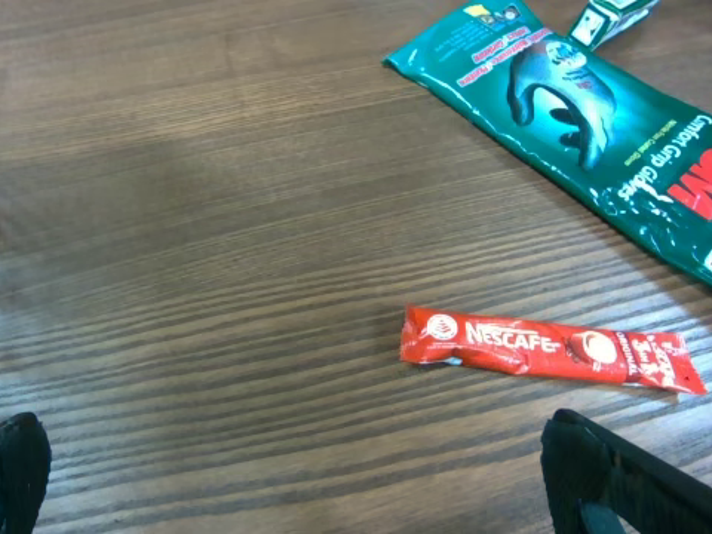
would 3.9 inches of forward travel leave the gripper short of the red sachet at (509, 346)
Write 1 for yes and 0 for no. 1
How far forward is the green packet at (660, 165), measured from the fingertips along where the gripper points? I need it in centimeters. 22.9
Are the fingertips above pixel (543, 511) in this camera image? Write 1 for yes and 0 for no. 1
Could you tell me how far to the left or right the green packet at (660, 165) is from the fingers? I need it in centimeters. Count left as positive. -22.9
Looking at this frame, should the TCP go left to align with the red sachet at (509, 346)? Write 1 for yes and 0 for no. 0
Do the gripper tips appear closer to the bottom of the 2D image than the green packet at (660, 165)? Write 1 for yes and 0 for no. 1
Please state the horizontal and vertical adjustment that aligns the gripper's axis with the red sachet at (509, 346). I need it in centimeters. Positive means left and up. [-10.8, -7.2]
